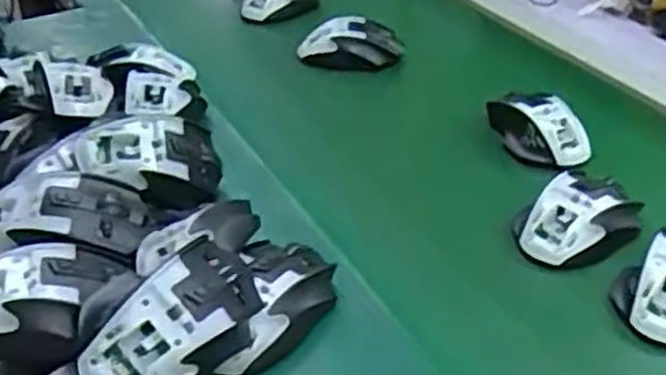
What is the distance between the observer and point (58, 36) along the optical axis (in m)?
1.022

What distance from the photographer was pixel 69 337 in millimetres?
466

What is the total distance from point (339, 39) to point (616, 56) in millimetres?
335

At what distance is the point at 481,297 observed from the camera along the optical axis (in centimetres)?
60.5

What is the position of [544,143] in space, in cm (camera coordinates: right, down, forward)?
(19.5, -4.0, 71.5)

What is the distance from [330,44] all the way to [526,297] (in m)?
0.424

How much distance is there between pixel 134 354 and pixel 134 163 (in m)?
0.204

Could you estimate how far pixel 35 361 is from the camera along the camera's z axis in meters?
0.467

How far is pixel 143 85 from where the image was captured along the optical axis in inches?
28.75

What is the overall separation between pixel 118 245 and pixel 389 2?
78.1 cm

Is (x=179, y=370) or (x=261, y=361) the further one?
(x=261, y=361)

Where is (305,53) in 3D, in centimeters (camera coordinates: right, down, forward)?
(-3.2, -15.4, 90.9)

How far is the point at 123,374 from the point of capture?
44.7cm

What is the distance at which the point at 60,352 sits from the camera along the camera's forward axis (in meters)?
0.465

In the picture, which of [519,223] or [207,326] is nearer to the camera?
[207,326]

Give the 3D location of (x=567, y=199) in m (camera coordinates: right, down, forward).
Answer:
(0.185, 0.009, 0.612)

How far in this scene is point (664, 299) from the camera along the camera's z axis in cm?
53.7

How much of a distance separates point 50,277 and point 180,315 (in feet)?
0.290

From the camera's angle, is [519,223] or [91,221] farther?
[519,223]

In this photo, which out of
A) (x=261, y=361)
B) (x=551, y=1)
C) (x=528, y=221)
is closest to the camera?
(x=261, y=361)

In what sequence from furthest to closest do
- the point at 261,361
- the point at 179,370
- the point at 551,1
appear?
the point at 551,1 > the point at 261,361 > the point at 179,370

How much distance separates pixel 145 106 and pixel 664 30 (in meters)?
0.631

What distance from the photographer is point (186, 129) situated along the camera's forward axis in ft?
2.126
